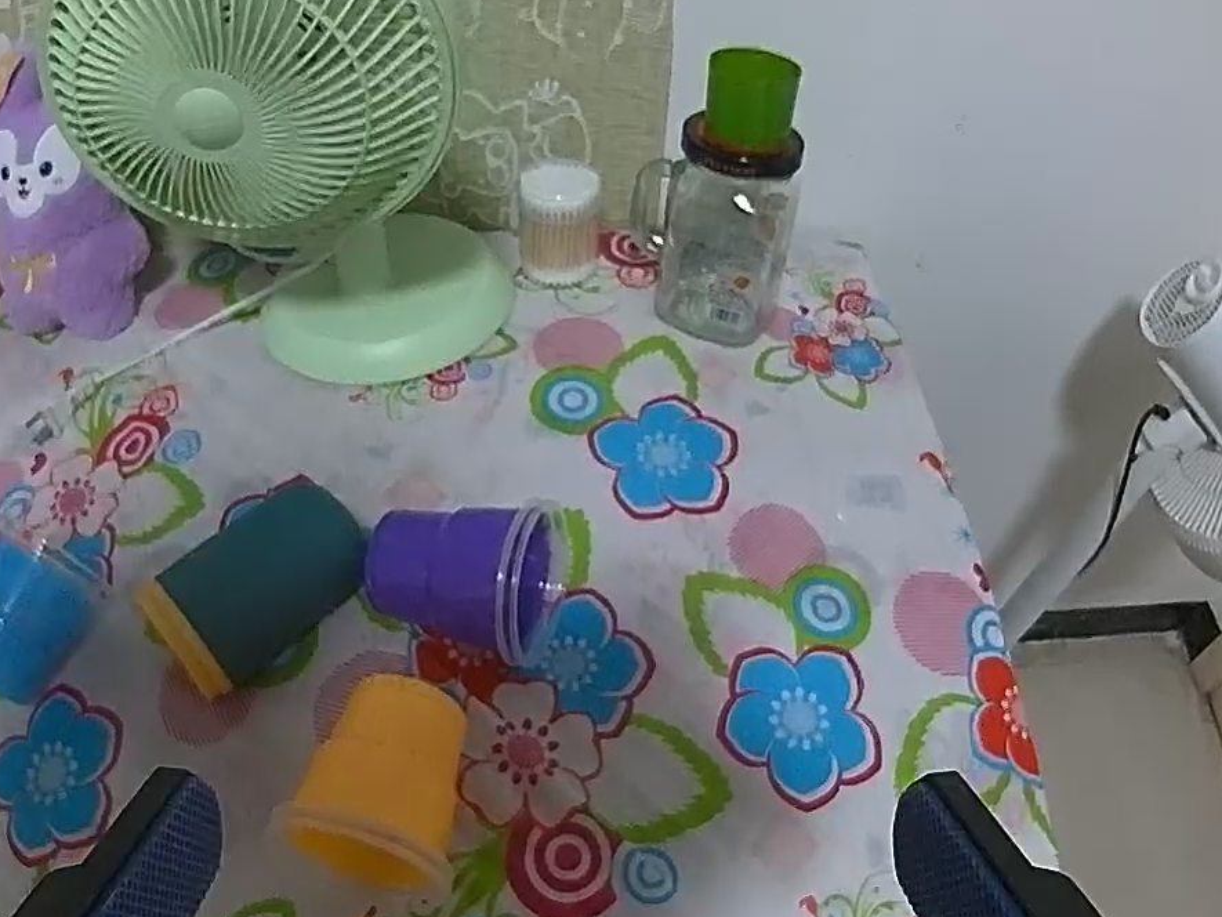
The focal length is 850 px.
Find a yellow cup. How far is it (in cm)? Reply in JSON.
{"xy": [373, 801], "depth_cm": 30.9}
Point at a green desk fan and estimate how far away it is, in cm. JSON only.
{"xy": [251, 72], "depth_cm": 31.7}
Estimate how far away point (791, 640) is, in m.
0.425
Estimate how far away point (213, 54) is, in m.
0.310
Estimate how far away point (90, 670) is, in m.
0.412
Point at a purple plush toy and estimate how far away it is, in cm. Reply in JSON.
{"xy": [66, 246], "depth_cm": 51.2}
